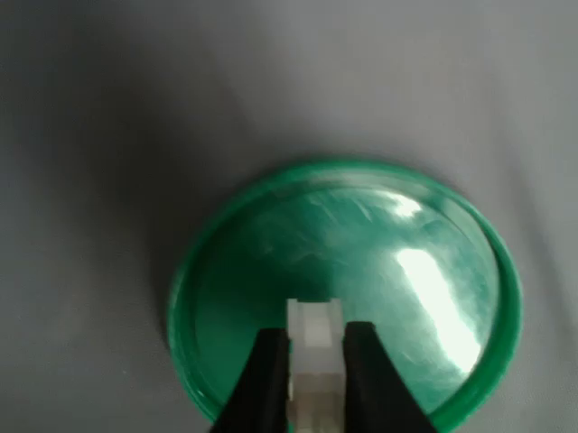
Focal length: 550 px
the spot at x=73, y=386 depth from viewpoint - 6 inches
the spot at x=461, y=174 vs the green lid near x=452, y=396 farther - the green lid near x=452, y=396
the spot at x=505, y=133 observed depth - 5 inches
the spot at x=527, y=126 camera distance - 5 inches
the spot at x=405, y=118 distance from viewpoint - 5 inches
